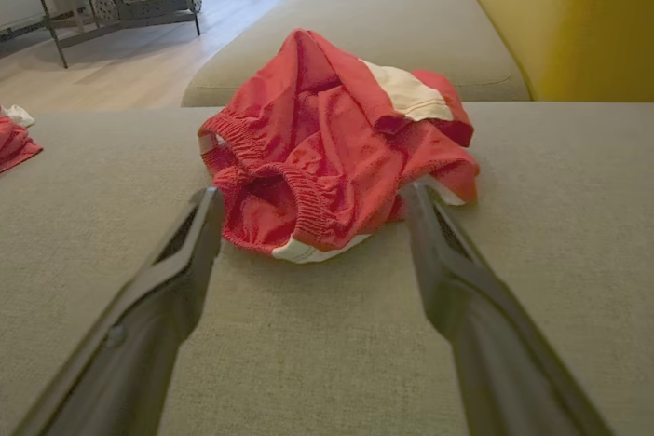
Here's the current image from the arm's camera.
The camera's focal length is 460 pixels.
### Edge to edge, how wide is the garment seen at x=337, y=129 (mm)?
193 millimeters

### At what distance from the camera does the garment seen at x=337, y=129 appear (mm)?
333 millimeters

